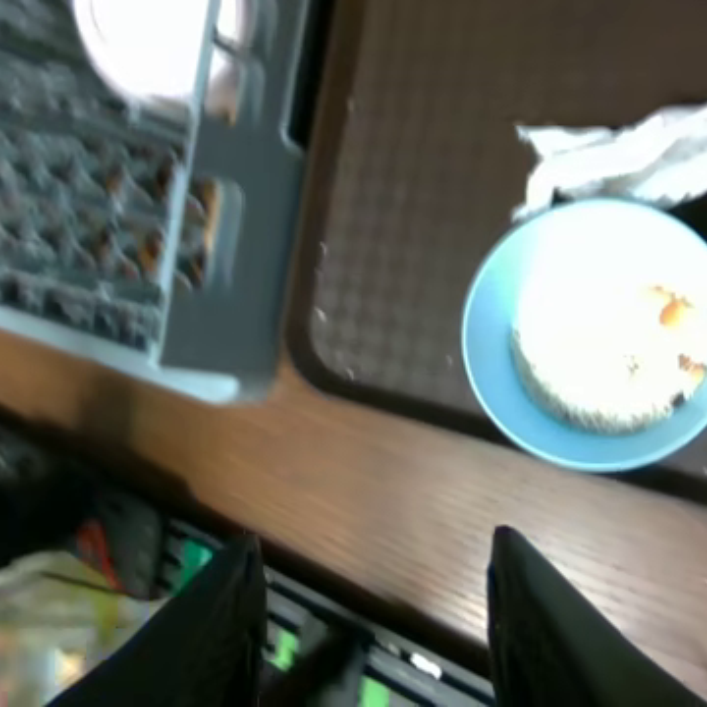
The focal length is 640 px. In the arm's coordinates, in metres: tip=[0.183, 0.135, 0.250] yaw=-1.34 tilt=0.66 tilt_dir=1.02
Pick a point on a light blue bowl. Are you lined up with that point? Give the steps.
Light blue bowl: pixel (605, 325)
Where the gripper would land if lowered straight down: (607, 435)
Offset right in the image ≈ -0.003 m
Offset up in the image ≈ 0.054 m
Image right, in the arm's axes = (cos(yaw), sin(yaw)) = (cos(-1.34), sin(-1.34)) = (0.229, -0.973)
Image up, in the arm's axes = (-sin(yaw), cos(yaw)) = (0.973, 0.229)
Move = offset right × image right + offset up × image up = -0.003 × (0.229, -0.973) + 0.054 × (0.973, 0.229) = (0.052, 0.015) m
New position = tip + move = (0.183, 0.135) + (0.052, 0.015) = (0.235, 0.150) m
Distance to move = √(0.052² + 0.015²) = 0.054 m
Lined up (within 0.02 m)? 0.054 ≥ 0.02, so no
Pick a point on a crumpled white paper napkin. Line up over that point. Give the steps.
Crumpled white paper napkin: pixel (635, 154)
Where the gripper would land if lowered straight down: (607, 435)
Offset right in the image ≈ 0.012 m
Offset up in the image ≈ 0.135 m
Image right, in the arm's axes = (cos(yaw), sin(yaw)) = (cos(-1.34), sin(-1.34)) = (0.229, -0.973)
Image up, in the arm's axes = (-sin(yaw), cos(yaw)) = (0.973, 0.229)
Move = offset right × image right + offset up × image up = 0.012 × (0.229, -0.973) + 0.135 × (0.973, 0.229) = (0.134, 0.019) m
New position = tip + move = (0.183, 0.135) + (0.134, 0.019) = (0.317, 0.154) m
Distance to move = √(0.134² + 0.019²) = 0.135 m
Lined up already (within 0.02 m)? 0.135 ≥ 0.02, so no
